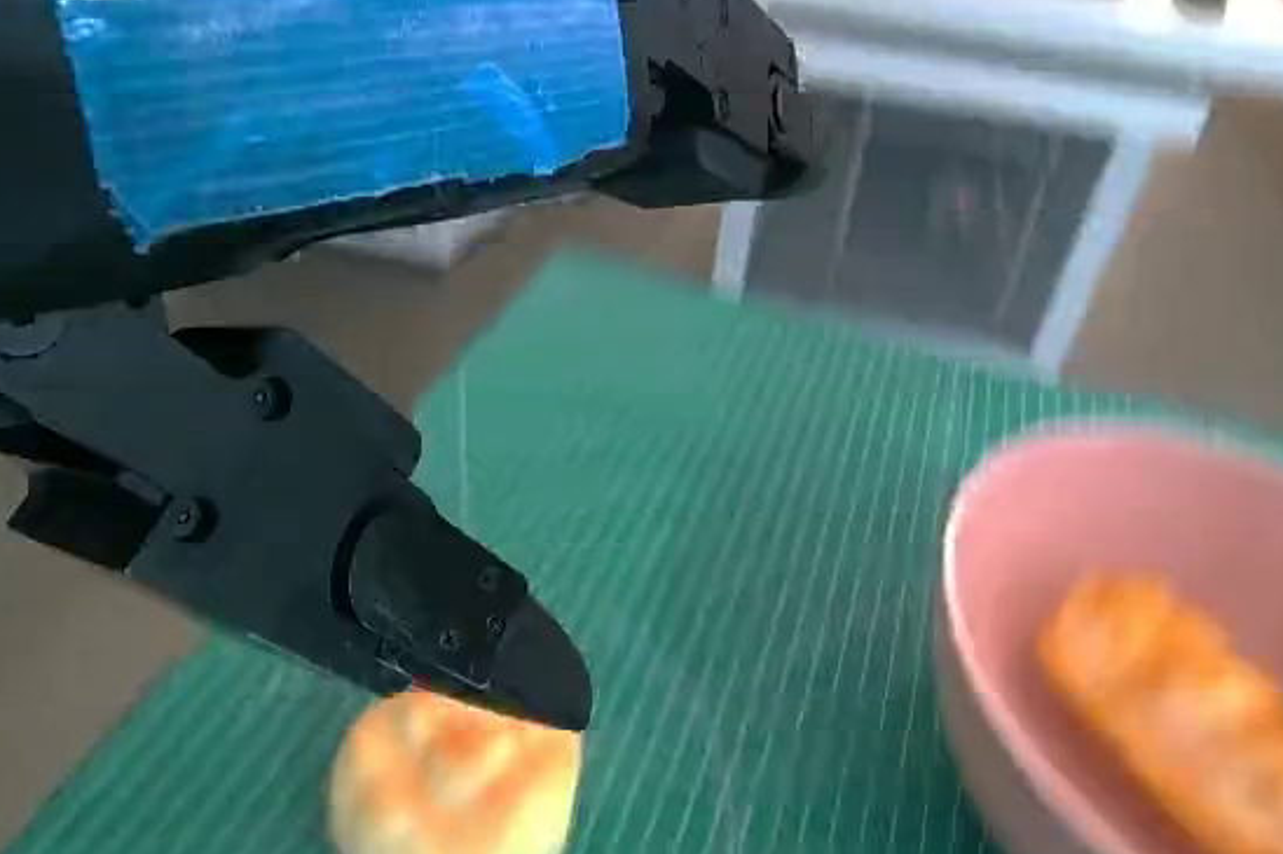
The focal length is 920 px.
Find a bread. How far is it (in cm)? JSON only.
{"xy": [446, 787], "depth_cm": 26.6}
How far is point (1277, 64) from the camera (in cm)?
96.5
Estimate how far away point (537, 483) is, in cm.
42.9
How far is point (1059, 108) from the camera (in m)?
1.044
